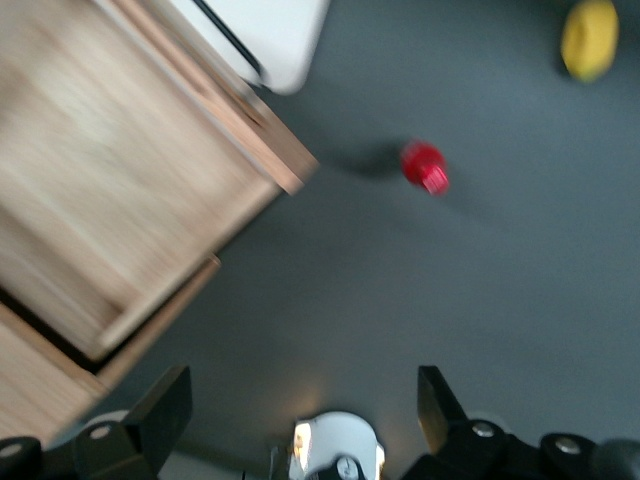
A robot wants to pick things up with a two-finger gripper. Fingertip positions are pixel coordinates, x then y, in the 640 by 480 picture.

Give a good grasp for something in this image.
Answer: [[399, 179], [456, 161]]

